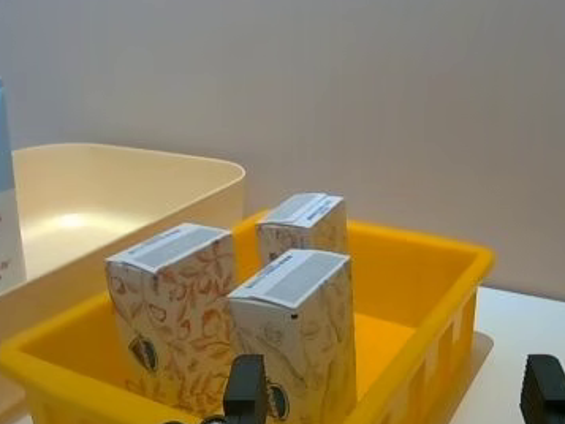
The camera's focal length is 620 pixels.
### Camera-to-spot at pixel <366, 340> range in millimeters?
429 millimetres

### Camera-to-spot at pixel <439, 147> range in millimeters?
495 millimetres

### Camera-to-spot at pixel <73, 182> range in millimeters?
667 millimetres

